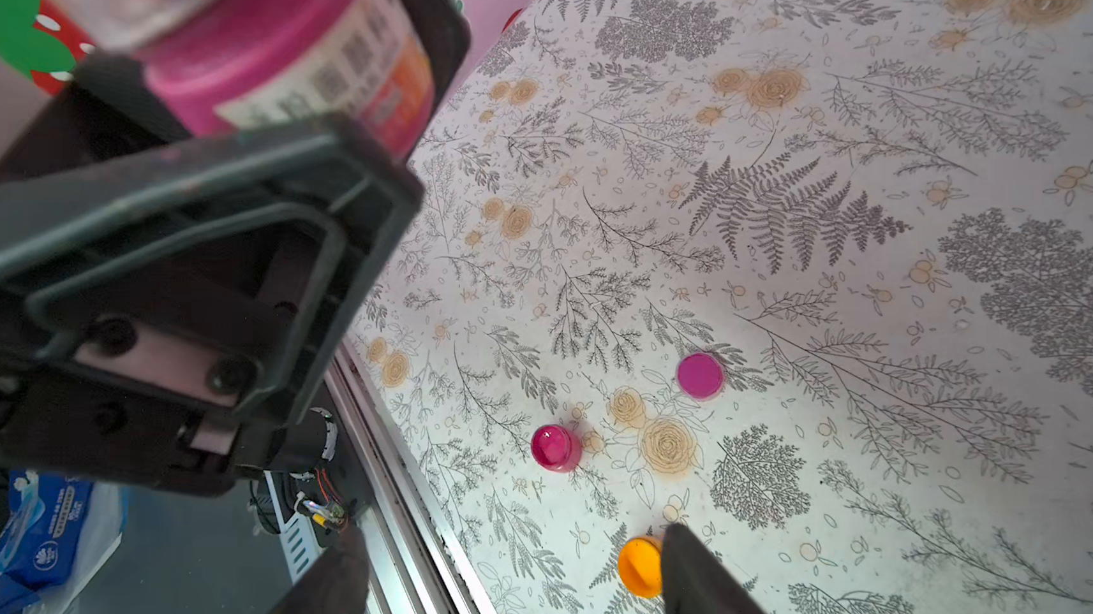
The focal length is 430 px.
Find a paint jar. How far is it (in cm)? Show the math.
Position in the image: (554, 443)
Edge pixels: (532, 436), (579, 460)
Size in the image = sqrt((579 - 532)^2 + (460 - 436)^2) = 53 px
Physical size ≈ 4.0 cm
Distance = focal length * physical size / size in the image = 430 * 4.0 / 53 = 32.5 cm
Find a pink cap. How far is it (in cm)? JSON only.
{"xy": [698, 374], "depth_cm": 31.8}
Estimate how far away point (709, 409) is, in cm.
31.7
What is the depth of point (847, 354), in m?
0.291
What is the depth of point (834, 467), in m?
0.272
